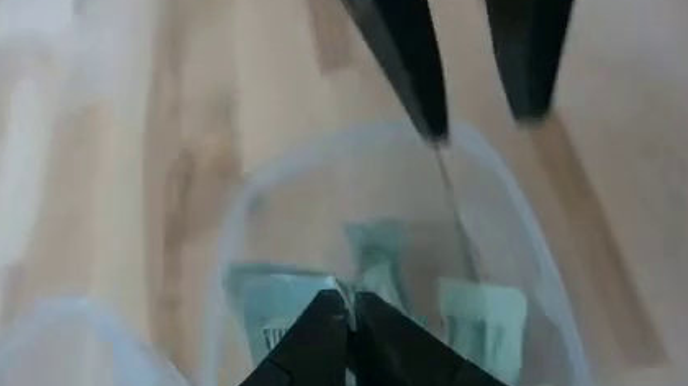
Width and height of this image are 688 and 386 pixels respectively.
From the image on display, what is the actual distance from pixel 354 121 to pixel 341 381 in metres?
0.17

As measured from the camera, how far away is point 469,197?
7.79 inches

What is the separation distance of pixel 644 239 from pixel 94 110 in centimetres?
28.5

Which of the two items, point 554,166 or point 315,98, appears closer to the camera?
point 554,166

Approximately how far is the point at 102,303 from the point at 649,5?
257 millimetres

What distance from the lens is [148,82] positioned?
0.984ft

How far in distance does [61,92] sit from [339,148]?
210 mm

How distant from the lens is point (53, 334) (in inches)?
9.33

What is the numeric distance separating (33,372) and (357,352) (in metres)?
0.21

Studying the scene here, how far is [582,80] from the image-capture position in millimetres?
205

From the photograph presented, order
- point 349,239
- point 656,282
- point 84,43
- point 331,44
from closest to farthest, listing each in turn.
point 656,282 < point 349,239 < point 331,44 < point 84,43

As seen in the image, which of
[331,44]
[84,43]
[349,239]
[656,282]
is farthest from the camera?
[84,43]

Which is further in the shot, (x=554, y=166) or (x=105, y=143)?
(x=105, y=143)

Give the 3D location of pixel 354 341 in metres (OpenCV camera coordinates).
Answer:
(0.002, 0.026, 0.091)

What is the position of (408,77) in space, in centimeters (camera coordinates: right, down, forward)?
(1.3, -2.5, 11.7)

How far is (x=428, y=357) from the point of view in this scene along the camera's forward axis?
0.247 ft

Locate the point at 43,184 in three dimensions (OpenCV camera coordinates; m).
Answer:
(-0.174, -0.005, 0.293)

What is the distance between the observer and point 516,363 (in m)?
0.16

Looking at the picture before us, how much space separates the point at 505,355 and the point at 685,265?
0.06 m

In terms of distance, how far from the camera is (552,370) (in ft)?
0.53

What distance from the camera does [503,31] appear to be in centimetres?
13.0

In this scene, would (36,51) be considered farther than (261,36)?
Yes

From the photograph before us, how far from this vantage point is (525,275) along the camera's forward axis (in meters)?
0.18
